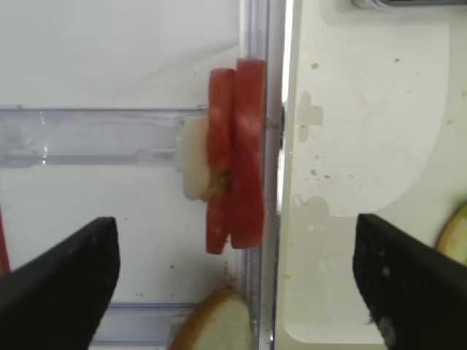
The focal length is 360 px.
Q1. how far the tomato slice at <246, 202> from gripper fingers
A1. about 1.5 inches

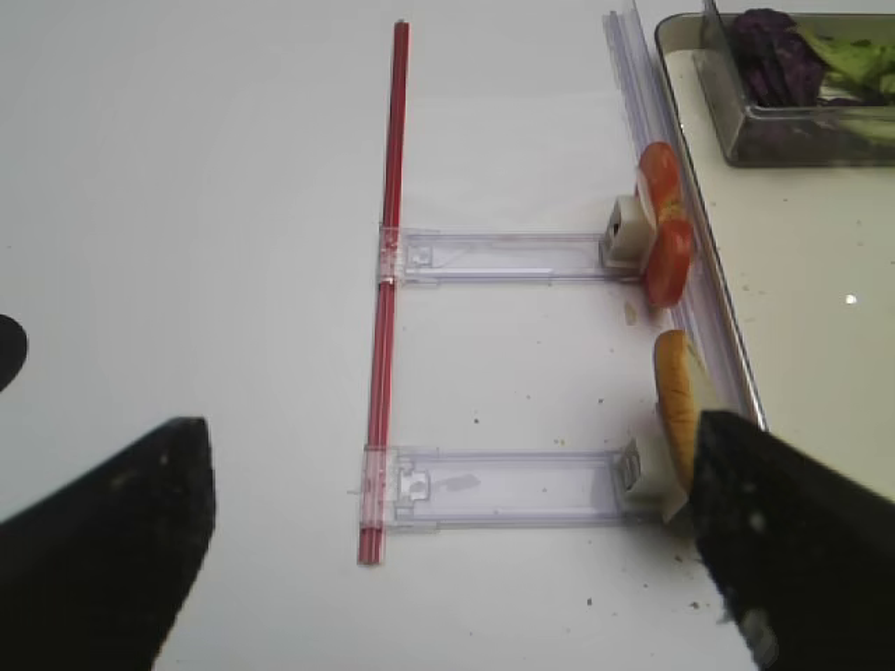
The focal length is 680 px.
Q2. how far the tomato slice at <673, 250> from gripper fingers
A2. about 10.0 inches

